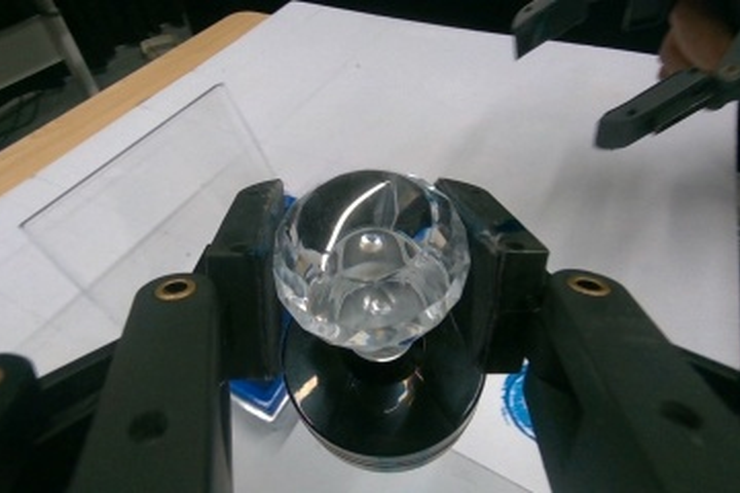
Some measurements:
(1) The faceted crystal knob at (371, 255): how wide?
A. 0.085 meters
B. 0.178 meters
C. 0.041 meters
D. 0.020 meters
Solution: C
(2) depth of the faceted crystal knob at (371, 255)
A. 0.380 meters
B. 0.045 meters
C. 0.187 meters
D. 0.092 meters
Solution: D
